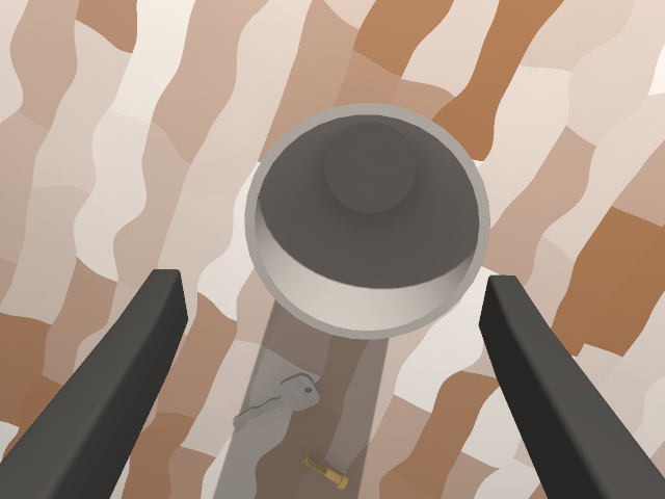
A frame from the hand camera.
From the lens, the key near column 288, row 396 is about 292 mm away.
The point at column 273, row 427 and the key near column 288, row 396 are 25 mm apart.
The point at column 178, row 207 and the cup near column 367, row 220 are 96 mm apart.
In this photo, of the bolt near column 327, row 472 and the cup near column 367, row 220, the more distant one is the bolt.
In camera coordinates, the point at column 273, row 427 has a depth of 303 mm.
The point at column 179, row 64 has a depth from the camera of 244 mm.
